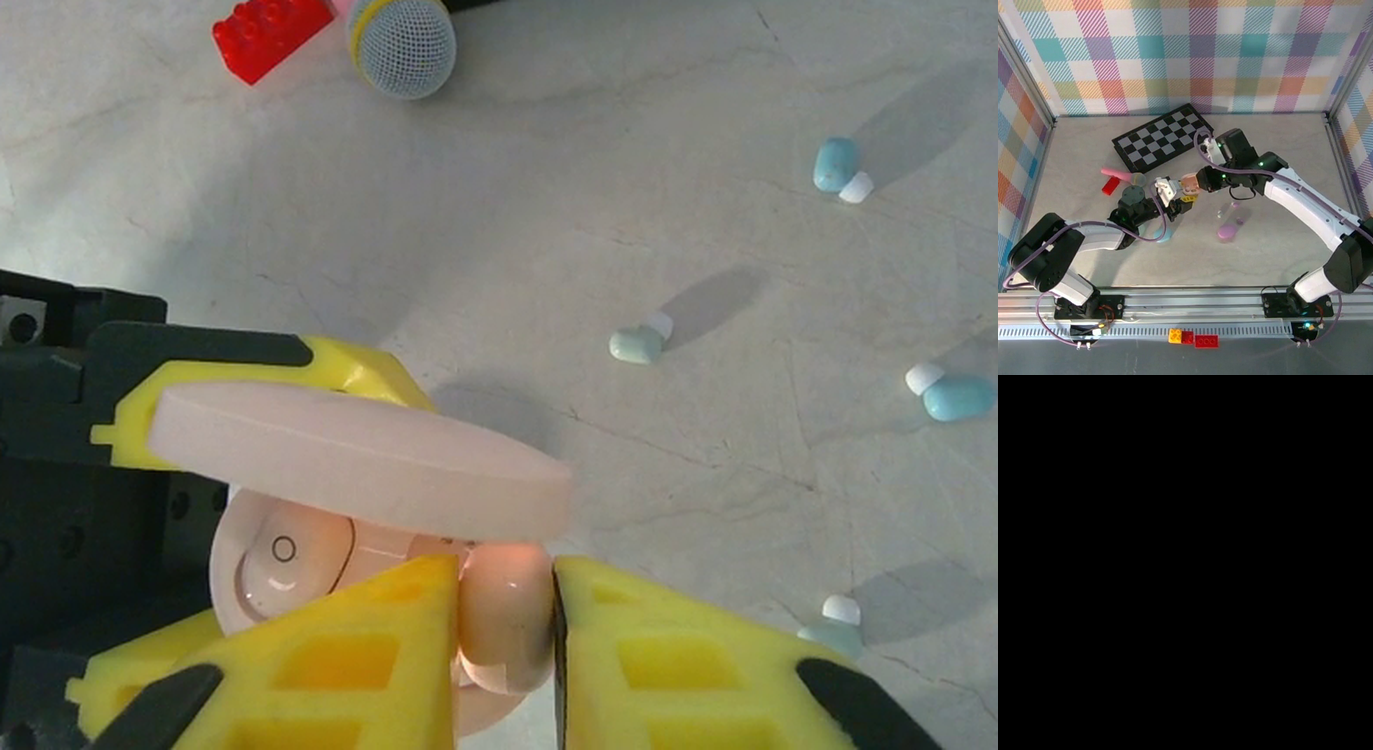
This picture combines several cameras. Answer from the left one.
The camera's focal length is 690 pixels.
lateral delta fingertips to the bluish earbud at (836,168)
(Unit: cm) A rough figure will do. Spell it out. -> Right thirteen centimetres.
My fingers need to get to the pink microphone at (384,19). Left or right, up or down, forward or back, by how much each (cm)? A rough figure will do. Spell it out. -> Left five centimetres / up six centimetres / forward twenty-seven centimetres.
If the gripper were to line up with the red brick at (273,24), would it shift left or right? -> Left.
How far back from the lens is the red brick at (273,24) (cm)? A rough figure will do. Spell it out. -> Thirty-eight centimetres.
